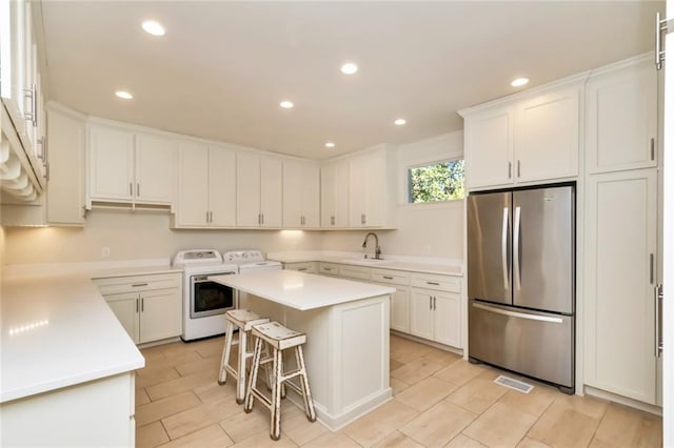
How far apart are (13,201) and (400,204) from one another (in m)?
3.97

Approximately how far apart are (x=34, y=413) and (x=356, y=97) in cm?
279

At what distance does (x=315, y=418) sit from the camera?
87.9 inches

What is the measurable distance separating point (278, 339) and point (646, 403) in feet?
8.66

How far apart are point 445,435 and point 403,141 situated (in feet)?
11.0

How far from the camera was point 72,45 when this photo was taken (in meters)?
2.03

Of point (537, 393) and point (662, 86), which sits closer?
point (662, 86)

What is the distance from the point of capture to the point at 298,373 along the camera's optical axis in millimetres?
2207

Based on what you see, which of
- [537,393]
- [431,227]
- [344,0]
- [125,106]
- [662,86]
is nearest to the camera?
[344,0]

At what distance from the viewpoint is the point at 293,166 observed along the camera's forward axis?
511 cm

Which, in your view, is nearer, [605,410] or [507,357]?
[605,410]

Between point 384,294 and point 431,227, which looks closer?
point 384,294

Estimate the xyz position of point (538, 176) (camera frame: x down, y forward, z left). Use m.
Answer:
(-0.41, 2.74, -1.72)

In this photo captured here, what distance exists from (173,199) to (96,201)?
29.8 inches

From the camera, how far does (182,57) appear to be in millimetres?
2189

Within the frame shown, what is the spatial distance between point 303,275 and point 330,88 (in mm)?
1743

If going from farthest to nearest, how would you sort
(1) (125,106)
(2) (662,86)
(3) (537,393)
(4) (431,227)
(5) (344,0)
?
(4) (431,227), (1) (125,106), (3) (537,393), (2) (662,86), (5) (344,0)

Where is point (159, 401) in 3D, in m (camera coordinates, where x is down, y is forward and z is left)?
(1.38, 2.50, 1.38)

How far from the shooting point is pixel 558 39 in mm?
2035

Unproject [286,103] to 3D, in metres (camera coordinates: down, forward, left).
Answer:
(-1.13, 3.01, 0.47)

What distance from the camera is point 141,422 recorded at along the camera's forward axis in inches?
87.4

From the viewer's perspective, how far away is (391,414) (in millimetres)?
2295

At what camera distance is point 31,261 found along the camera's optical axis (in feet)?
11.0
